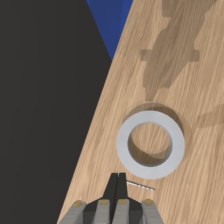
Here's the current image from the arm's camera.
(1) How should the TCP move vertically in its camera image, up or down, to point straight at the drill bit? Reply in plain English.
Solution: The gripper should go down.
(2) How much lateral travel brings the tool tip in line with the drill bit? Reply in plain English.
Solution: From here, 2.9 cm to the right.
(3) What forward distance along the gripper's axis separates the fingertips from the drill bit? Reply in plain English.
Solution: Still 12.9 cm.
